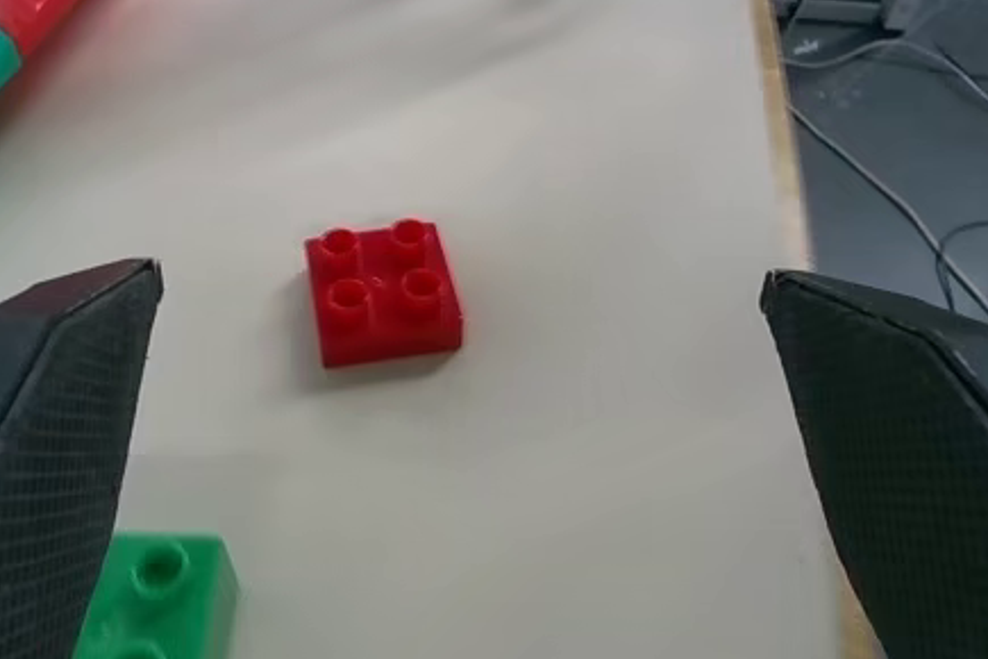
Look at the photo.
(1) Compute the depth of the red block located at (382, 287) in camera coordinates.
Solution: ~20.0 centimetres
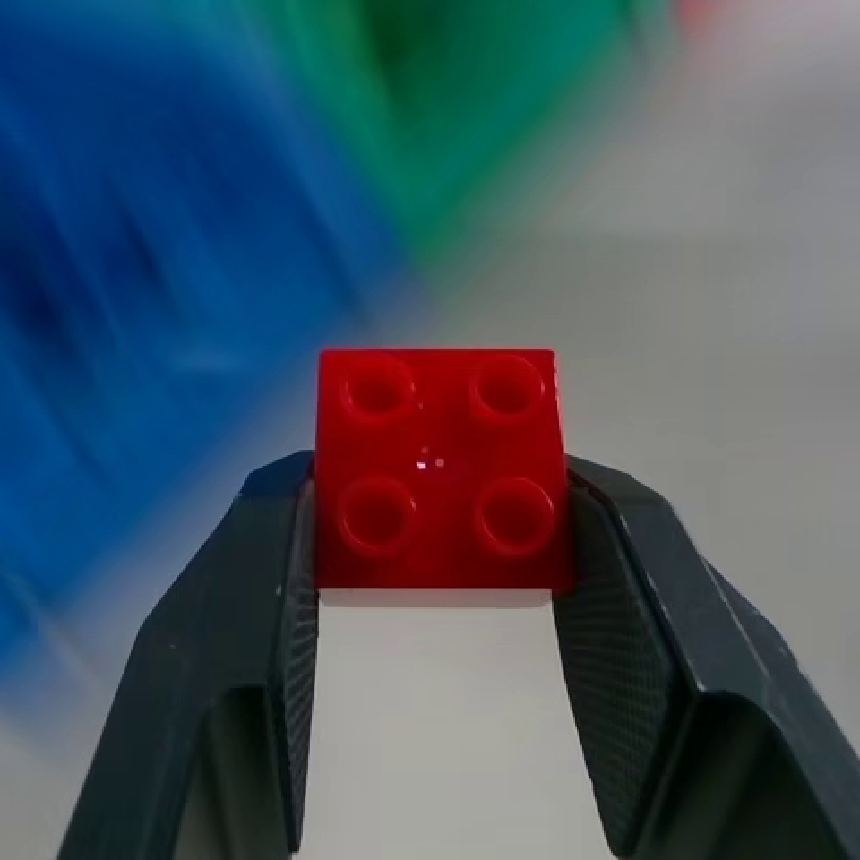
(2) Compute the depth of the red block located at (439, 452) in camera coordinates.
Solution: ~9.1 centimetres
